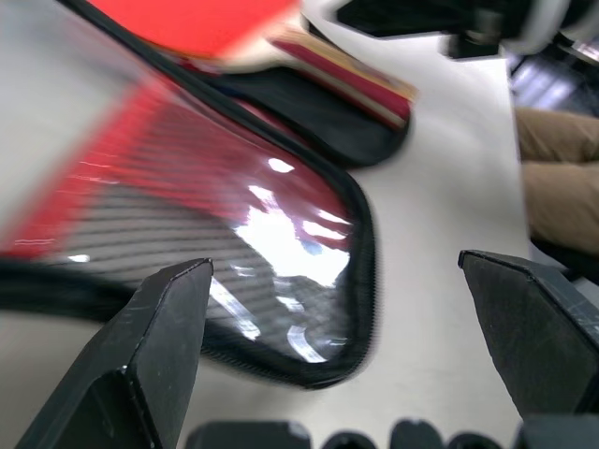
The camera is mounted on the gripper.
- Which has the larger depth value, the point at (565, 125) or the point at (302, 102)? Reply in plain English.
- Probably the point at (565, 125).
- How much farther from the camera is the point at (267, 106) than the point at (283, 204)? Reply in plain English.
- Roughly 31 mm farther from the camera.
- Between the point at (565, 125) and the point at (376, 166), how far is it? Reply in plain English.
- Roughly 890 mm.
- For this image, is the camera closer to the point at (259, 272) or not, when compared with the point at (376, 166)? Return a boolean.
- true
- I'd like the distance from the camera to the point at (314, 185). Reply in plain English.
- Its depth is about 181 mm.
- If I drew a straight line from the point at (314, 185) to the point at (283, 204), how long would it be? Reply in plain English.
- 24 mm
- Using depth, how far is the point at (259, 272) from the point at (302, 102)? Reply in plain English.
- Around 119 mm.
